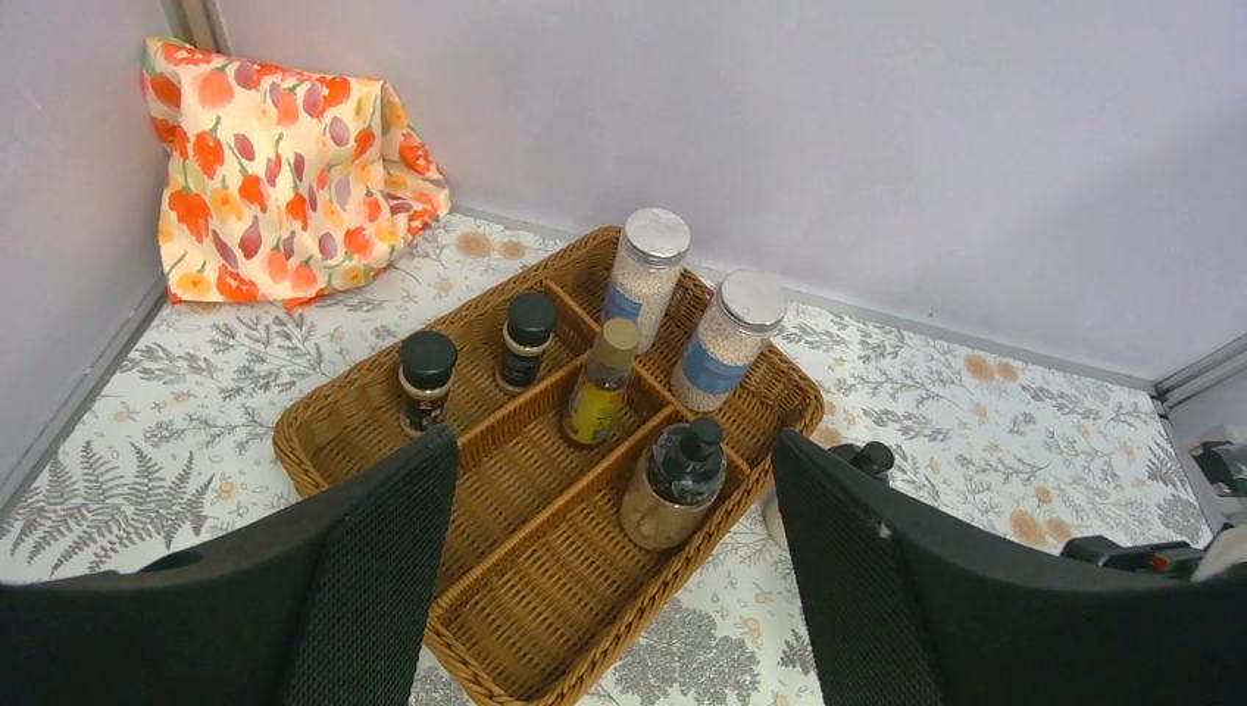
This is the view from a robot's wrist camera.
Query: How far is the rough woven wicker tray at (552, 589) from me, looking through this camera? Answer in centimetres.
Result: approx. 49.1 centimetres
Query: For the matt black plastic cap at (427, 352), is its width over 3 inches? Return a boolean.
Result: false
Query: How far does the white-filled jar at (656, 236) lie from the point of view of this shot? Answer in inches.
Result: approx. 20.7 inches
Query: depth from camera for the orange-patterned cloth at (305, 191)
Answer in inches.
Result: approx. 21.8 inches
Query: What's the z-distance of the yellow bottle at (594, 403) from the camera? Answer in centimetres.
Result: approx. 50.3 centimetres
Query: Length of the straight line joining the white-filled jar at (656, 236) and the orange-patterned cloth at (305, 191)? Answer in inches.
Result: approx. 12.3 inches
